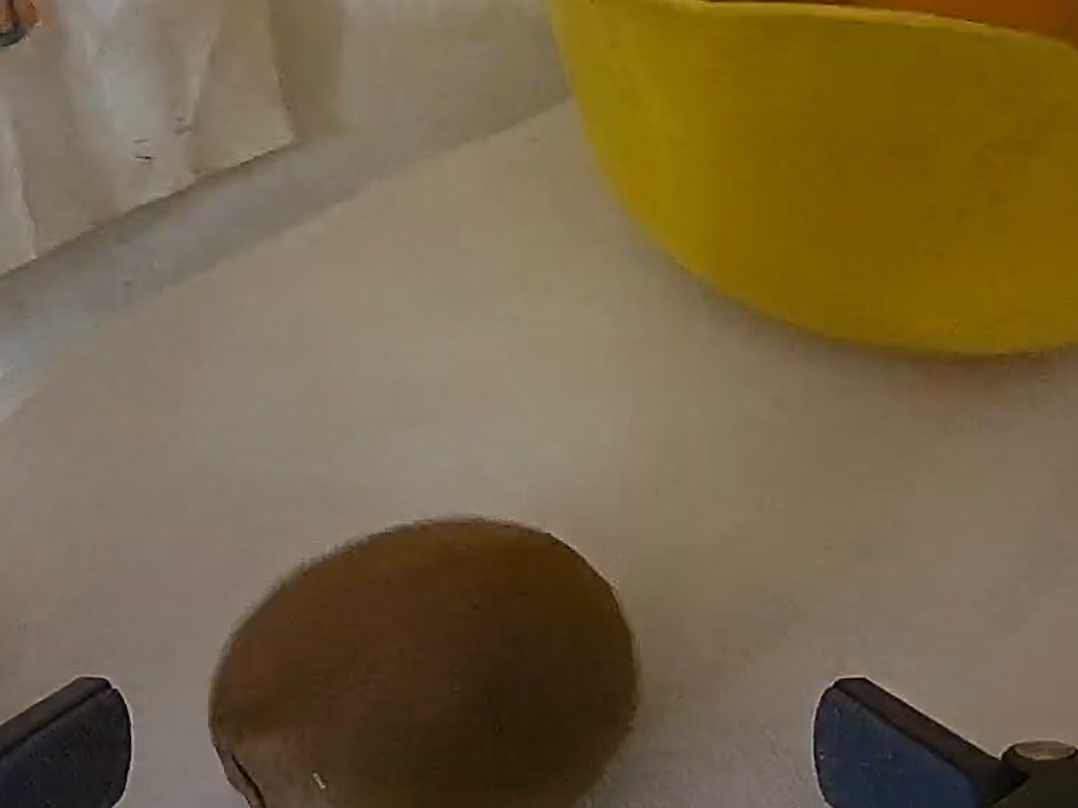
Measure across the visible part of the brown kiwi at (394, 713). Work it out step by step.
Real span ~ 6.3 cm
Opposite edges: (231, 783), (624, 615)
Apparent span = sqrt((624 - 231)**2 + (783 - 615)**2) = 427 px
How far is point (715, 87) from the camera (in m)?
0.170
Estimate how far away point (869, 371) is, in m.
0.223
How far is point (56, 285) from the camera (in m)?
0.269
